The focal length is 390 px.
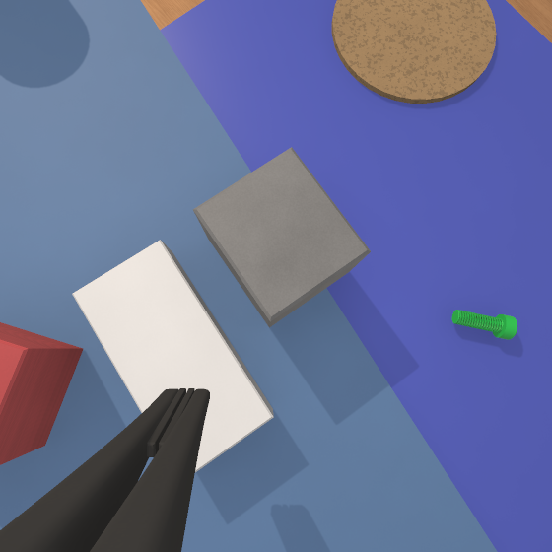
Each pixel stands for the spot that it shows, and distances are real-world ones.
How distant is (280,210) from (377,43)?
145 mm

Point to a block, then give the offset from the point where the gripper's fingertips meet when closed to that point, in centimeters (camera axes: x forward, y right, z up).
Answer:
[281, 236], offset (2.0, 3.5, 6.0)

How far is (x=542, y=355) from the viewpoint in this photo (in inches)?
8.12

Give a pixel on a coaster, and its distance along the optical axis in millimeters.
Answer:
(414, 45), 235 millimeters

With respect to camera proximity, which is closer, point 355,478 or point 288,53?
point 355,478

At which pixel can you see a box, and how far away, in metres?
(172, 345), 0.175 metres

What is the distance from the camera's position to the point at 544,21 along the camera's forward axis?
4.485ft

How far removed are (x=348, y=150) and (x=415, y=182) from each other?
0.043m

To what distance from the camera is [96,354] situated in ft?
0.653

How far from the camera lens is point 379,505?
189 mm

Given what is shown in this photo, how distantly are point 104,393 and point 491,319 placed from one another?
201mm

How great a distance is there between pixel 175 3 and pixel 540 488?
64.21 inches

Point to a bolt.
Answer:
[487, 323]

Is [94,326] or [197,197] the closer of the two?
[94,326]

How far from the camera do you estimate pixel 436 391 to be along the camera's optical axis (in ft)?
0.661

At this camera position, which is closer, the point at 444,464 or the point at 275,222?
the point at 275,222

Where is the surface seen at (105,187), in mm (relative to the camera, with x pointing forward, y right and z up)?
(216, -95, 49)

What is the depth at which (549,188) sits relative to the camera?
22.4 centimetres

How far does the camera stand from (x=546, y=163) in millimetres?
227

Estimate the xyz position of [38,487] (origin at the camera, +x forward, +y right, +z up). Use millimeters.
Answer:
(187, -115, -102)

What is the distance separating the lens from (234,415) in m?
0.170
